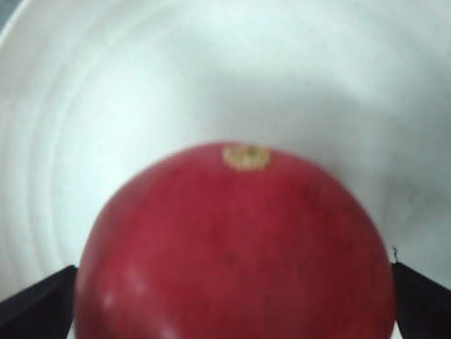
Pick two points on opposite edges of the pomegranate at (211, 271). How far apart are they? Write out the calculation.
True size ≈ 7.1 cm
Opposite edges: (78, 271), (391, 271)
Size in the image = 391 - 78 = 313 px
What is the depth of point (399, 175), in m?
0.123
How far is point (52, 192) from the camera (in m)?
0.152
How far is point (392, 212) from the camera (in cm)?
12.6
